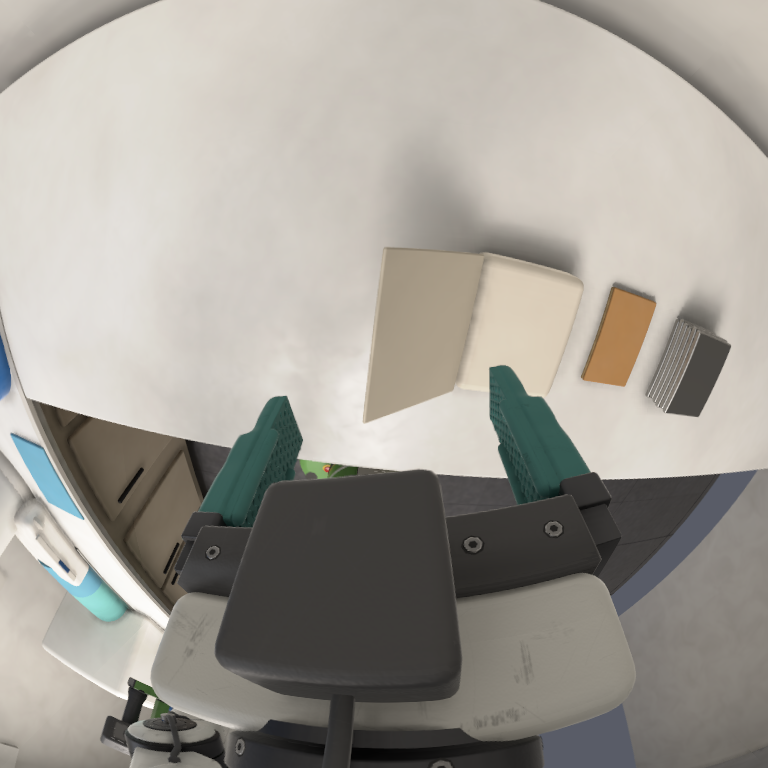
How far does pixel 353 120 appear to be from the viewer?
283 millimetres

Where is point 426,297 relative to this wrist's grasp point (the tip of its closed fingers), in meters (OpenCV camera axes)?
(0.034, -0.086, 0.126)

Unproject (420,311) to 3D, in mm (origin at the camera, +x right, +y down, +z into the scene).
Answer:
(32, -63, 288)

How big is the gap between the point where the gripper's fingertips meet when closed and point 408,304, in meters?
0.14

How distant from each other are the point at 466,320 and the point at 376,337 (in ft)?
0.39

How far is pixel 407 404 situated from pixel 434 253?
151mm

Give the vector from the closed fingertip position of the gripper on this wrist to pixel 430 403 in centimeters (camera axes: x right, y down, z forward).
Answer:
(6.1, 1.6, 29.8)

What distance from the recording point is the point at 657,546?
2.37m

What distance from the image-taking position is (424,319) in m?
0.30

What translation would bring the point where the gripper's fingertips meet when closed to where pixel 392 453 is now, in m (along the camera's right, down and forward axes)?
(0.010, 0.095, 0.343)

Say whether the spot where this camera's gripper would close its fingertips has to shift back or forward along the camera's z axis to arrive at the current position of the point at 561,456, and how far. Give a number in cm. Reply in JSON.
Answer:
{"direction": "back", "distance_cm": 6.9}

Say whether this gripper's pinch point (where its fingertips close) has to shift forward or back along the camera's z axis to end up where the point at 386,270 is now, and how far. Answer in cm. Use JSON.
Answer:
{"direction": "forward", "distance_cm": 8.5}

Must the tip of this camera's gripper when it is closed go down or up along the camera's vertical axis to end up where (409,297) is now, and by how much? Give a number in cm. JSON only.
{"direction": "up", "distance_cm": 8.2}

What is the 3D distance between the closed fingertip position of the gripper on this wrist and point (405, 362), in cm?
15.3

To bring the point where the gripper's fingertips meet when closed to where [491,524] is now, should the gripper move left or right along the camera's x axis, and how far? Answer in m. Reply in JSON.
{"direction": "right", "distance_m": 0.020}

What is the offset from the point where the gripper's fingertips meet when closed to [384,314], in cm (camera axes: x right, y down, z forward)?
(-0.2, -6.6, 10.5)

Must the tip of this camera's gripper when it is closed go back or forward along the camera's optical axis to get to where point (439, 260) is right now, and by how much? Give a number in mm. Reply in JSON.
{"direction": "forward", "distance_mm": 115}

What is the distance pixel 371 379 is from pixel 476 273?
5.90 inches

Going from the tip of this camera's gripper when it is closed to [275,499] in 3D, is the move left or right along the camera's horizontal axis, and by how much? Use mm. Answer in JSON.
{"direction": "left", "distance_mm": 21}

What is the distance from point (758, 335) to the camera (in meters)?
0.37
